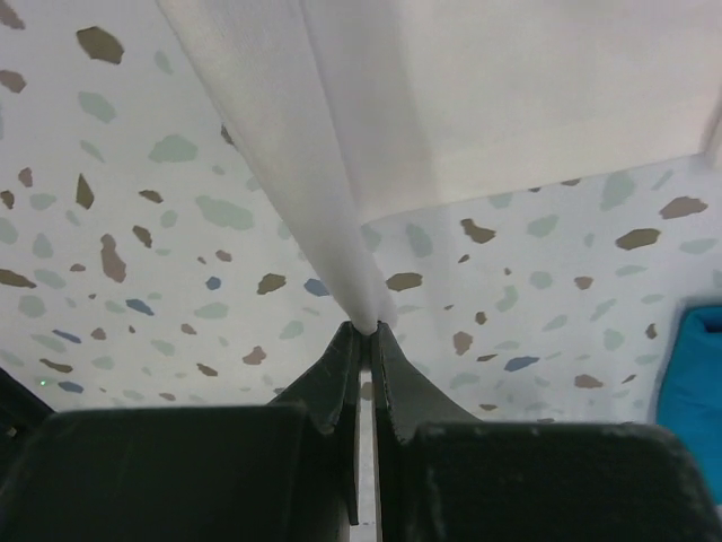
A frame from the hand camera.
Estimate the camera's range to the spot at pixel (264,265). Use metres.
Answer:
0.232
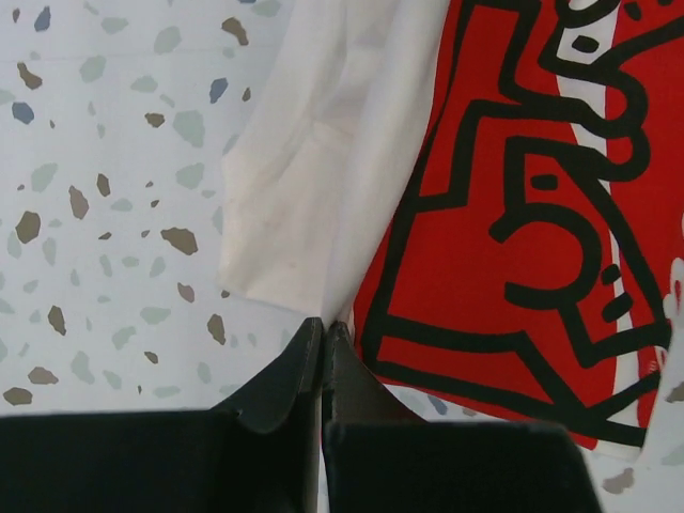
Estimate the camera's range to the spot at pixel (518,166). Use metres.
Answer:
0.200
